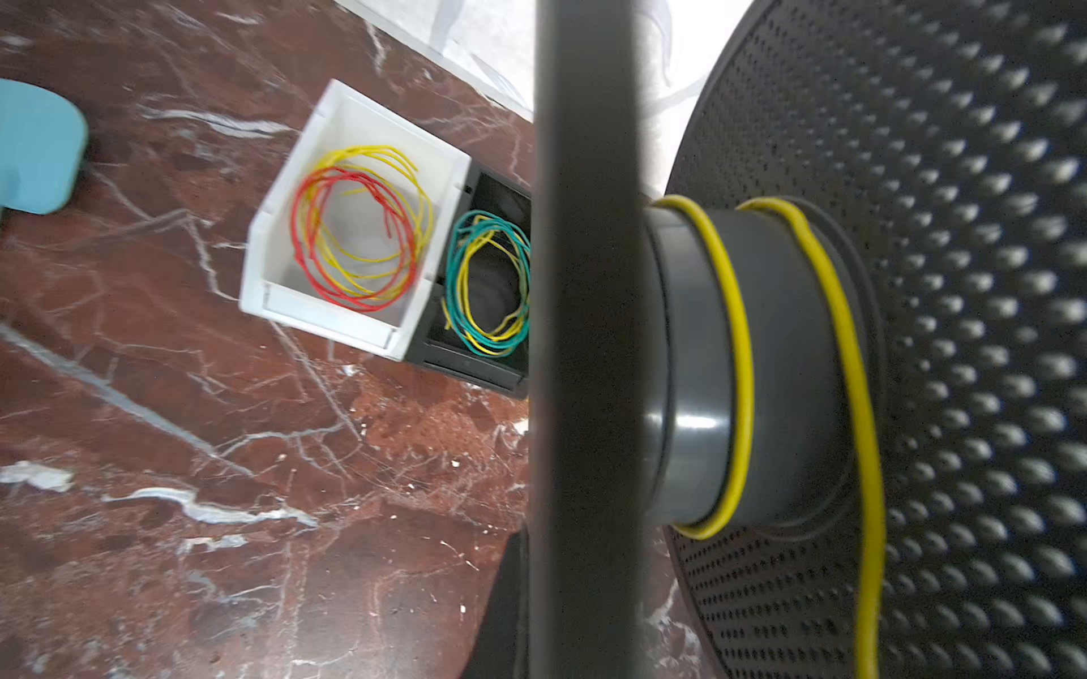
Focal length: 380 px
Estimate the actual length of the white box. -> close to 0.185 m
